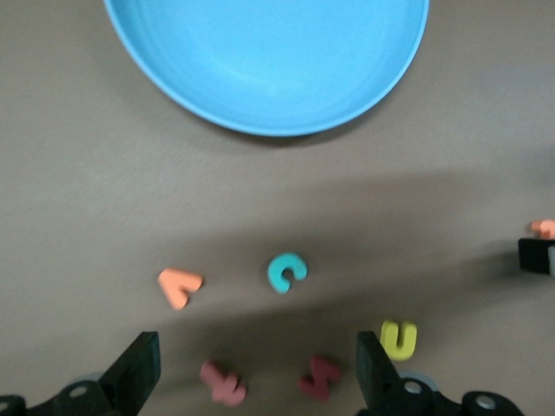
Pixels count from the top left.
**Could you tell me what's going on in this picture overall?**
Several small colourful letter-shaped pieces are scattered on a plain greyish surface, with part of a round blue plate at the top. Two black gripper fingers reach in from the bottom, and a soft shadow falls across the middle.

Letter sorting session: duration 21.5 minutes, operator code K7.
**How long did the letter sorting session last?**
The letter sorting session lasted 21.5 minutes.

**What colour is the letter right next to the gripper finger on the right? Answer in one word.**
Yellow

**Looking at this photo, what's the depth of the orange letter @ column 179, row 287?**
21.1 centimeters

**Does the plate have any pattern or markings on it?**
No, the visible part of the plate is a plain solid colour with no pattern.

